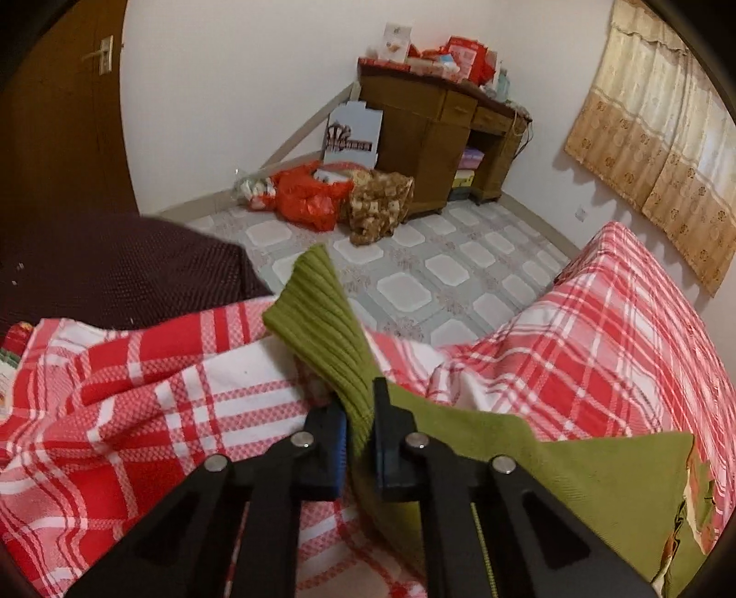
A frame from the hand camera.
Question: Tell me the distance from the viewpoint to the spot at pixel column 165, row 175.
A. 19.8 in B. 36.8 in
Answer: B

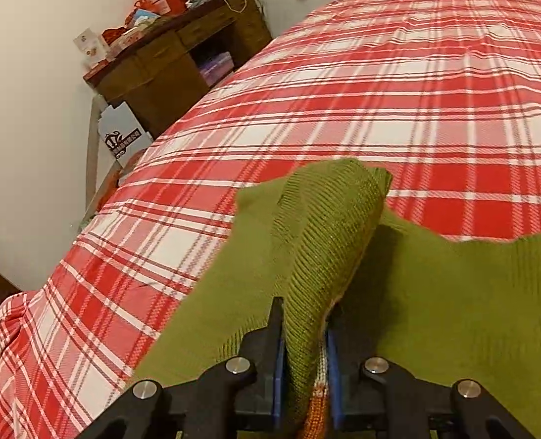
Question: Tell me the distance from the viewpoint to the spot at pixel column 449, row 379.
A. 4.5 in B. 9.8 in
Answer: A

